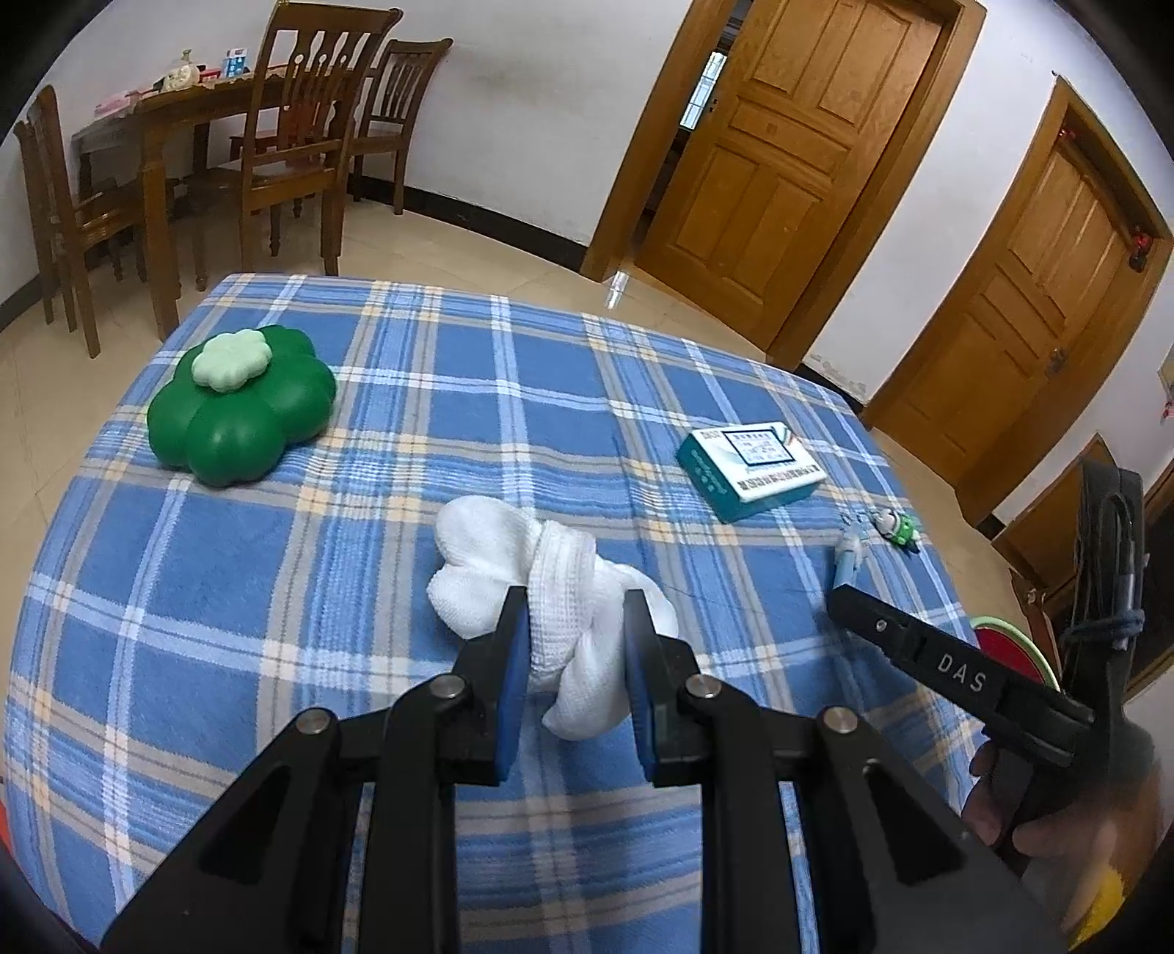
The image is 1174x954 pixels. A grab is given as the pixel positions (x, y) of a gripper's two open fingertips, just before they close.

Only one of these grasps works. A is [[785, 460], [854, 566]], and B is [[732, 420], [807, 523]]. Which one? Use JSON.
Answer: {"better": "B", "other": "finger_hits_object"}

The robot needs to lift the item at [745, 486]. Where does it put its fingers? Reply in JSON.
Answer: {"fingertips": [[738, 422], [800, 525]]}

